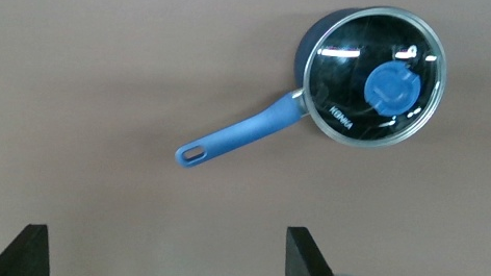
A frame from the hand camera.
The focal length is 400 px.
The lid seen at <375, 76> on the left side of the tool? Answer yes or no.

no

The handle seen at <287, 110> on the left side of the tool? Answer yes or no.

no

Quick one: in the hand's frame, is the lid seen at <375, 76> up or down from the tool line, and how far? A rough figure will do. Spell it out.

four centimetres up

